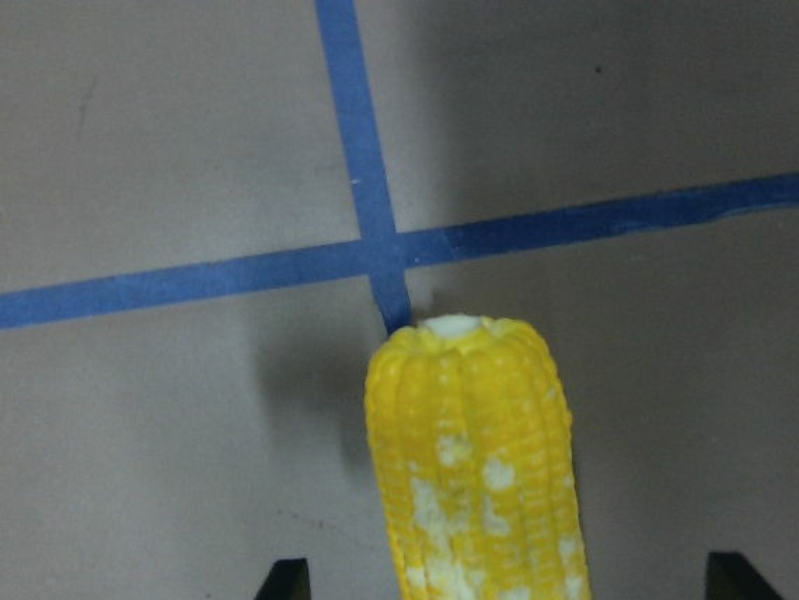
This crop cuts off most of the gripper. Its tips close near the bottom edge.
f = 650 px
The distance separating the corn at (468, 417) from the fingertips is 5 centimeters.
